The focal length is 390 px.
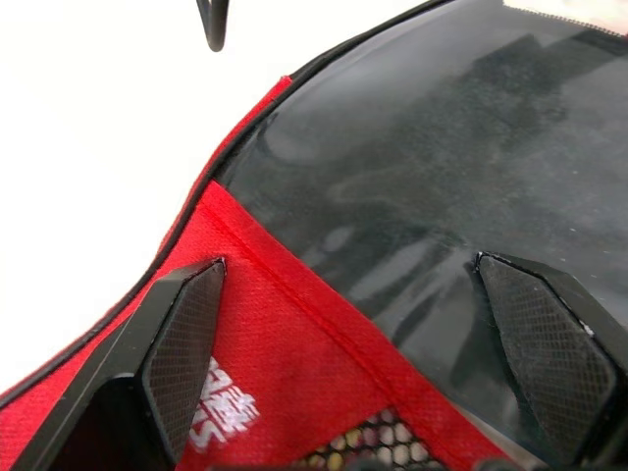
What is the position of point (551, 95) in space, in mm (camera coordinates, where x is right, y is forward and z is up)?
(82, 129, 47)

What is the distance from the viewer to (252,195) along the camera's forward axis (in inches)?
4.58

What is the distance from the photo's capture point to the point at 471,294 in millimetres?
96

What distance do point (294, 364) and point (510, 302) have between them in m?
0.051

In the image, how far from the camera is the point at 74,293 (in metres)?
0.117

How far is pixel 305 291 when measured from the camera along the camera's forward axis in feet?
0.324

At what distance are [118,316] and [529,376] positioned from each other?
4.18 inches

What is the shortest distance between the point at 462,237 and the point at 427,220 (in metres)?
0.010

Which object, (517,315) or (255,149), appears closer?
(517,315)

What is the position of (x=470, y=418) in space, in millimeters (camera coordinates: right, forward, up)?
(35, 84, -40)

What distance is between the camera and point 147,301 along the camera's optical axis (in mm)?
74

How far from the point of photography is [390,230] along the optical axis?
107mm

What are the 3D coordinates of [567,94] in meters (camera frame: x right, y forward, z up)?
(0.087, 0.128, 0.047)

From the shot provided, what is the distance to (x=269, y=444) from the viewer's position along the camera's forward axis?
8.5 centimetres

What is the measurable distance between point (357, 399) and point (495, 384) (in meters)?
0.031

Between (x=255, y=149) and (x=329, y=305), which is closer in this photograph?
(x=329, y=305)

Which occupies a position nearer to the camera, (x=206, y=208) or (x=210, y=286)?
(x=210, y=286)

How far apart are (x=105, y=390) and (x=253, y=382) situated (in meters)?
0.039

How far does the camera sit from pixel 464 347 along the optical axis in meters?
0.091

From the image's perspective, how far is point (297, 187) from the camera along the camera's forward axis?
11.6cm

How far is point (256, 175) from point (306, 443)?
7.5 cm
